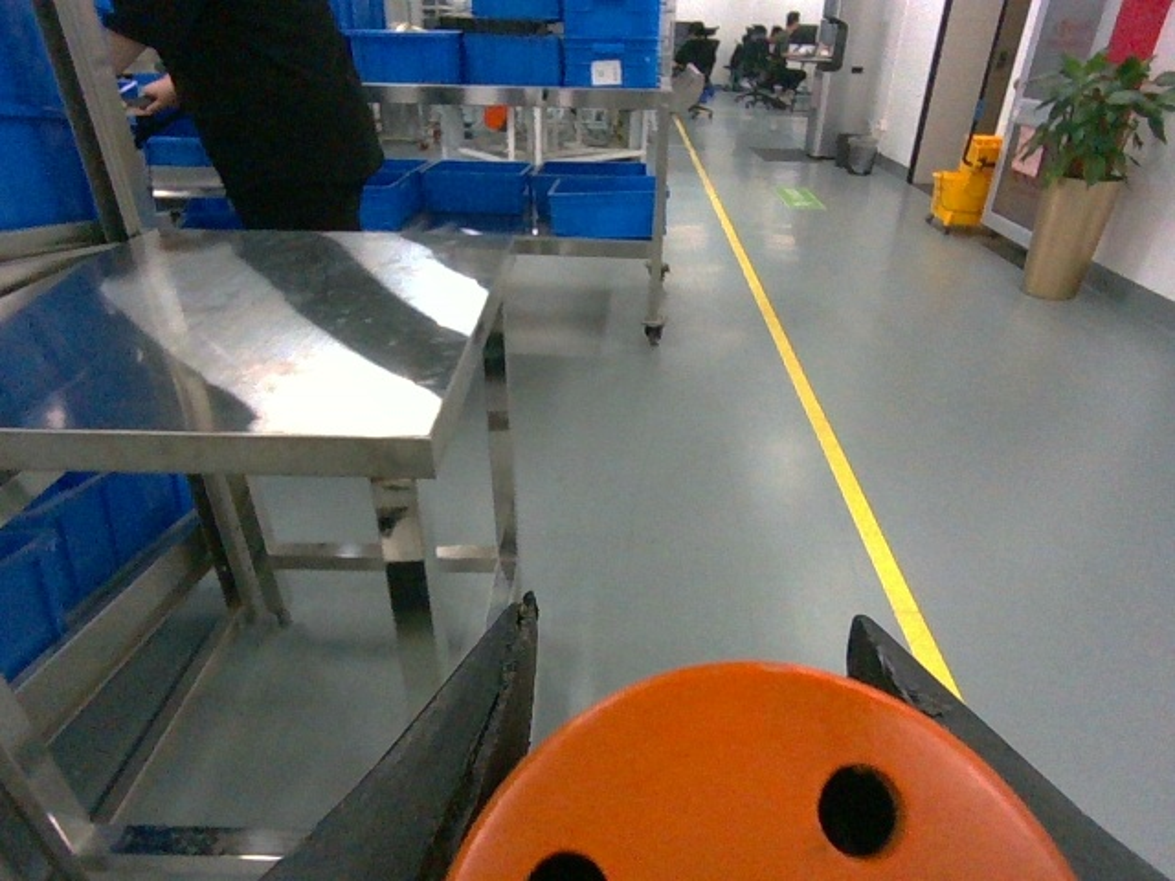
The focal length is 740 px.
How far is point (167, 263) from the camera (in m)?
0.966
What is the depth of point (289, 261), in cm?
98.9
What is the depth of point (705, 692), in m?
0.067
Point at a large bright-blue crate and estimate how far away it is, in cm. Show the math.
Pixel: (593, 63)
Edge pixels: (566, 63), (658, 63)
Span in the image = 658 - 566 = 92 px
Actual span ~ 31.4 cm
Depth = focal length * actual span / span in the image = 740 * 31.4 / 92 = 252.6 cm
